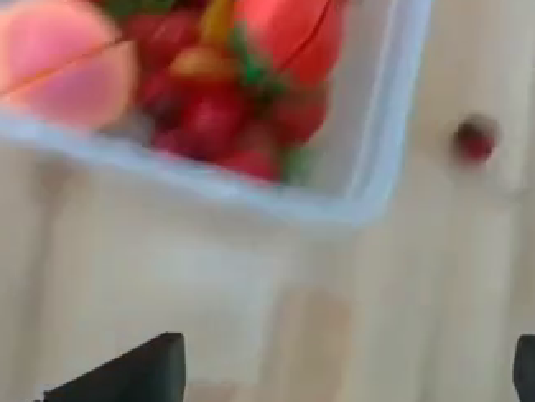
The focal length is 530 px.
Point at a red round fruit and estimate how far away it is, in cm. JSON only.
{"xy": [251, 162], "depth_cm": 21.7}
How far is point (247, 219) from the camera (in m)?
0.25
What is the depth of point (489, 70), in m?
0.30
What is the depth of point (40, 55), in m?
0.18
